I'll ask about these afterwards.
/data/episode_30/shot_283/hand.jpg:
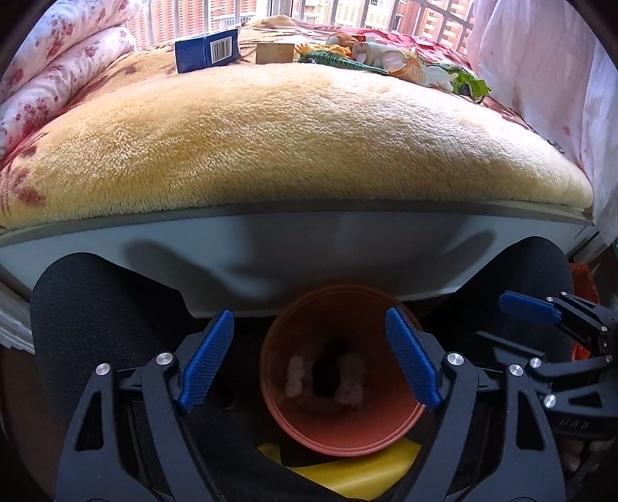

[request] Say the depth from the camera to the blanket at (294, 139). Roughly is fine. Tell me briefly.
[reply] Approximately 122mm.
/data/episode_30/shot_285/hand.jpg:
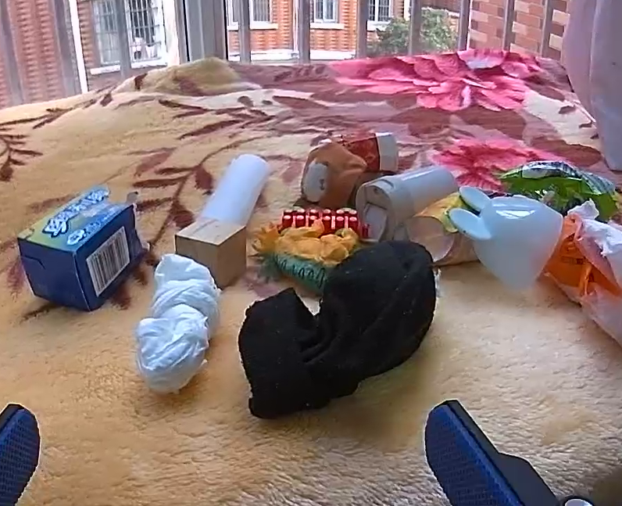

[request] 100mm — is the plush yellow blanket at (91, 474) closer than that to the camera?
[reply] nope
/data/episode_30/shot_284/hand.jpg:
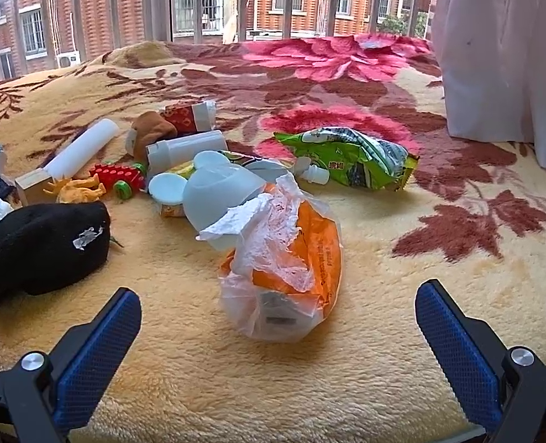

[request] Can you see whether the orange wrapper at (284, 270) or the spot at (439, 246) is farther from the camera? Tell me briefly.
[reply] The spot at (439, 246) lies farther out.
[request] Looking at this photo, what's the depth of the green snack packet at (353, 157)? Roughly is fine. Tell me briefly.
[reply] Approximately 322mm.
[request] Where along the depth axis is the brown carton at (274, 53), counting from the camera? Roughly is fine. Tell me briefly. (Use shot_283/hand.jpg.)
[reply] Estimated at 208mm.
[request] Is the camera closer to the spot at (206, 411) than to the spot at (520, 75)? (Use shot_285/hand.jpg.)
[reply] yep
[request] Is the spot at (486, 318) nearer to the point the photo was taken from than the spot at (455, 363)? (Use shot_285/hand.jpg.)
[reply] nope
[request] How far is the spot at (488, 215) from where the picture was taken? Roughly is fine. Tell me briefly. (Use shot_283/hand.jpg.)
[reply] Looks like 225mm.
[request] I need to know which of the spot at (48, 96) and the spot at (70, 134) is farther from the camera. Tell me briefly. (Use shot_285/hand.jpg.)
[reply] That's the spot at (48, 96).
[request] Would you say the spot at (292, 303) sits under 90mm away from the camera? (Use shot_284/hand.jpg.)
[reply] nope
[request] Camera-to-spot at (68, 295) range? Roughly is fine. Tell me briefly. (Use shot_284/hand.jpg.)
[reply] Depth: 195mm.
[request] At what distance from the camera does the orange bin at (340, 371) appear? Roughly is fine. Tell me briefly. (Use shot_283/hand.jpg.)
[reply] Its depth is about 406mm.
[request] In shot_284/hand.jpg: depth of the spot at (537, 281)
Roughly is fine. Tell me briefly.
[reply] It's about 204mm away.
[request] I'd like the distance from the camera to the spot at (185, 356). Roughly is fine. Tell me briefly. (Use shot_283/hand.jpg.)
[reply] Depth: 74mm.
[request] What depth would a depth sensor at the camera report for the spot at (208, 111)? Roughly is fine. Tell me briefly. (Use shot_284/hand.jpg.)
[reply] It's roughly 374mm from the lens.
